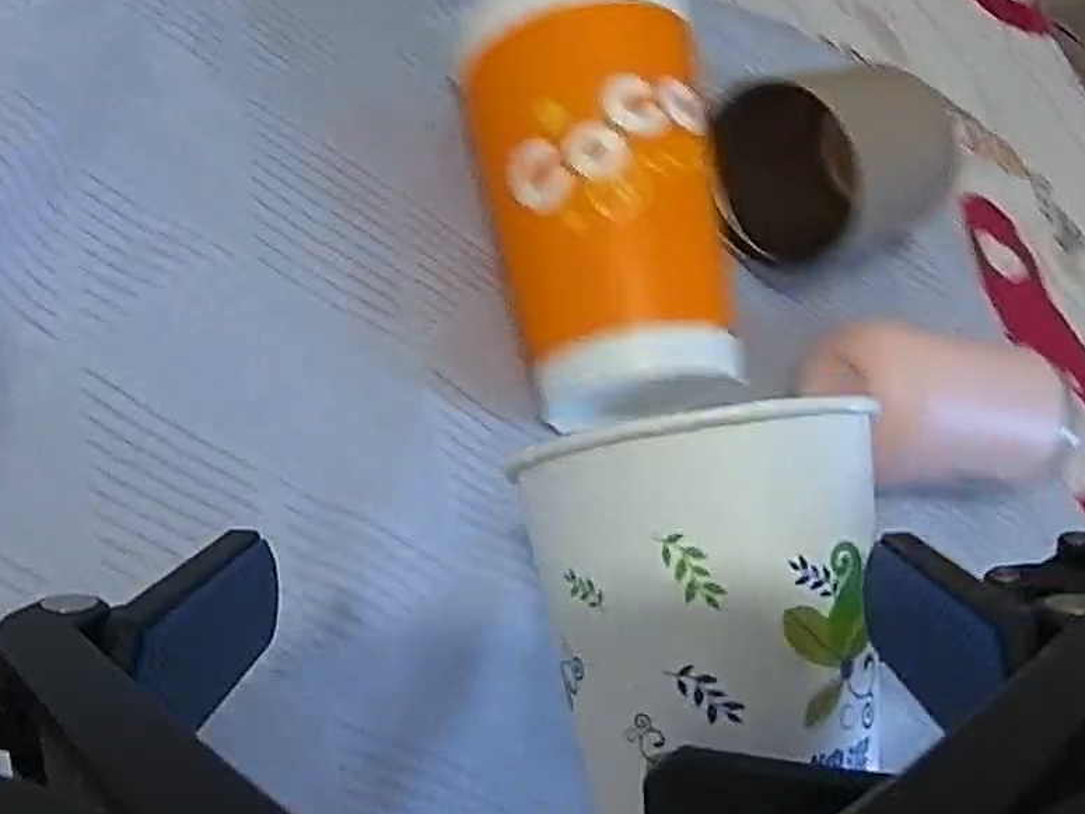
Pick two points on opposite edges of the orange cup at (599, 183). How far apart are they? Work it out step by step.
Real size ≈ 6.8 cm
Opposite edges: (486, 205), (712, 163)
Apparent size = √((712 - 486)² + (205 - 163)²) = 230 px
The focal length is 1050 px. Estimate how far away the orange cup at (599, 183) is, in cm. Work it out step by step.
Depth = focal length × real size / apparent size = 1050 × 6.8 / 230 = 31.0 cm
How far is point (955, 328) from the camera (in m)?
0.46
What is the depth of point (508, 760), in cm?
24.9
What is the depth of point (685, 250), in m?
0.29
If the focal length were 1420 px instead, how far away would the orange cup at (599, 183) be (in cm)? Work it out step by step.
Depth = focal length × real size / apparent size = 1420 × 6.8 / 230 = 42.0 cm
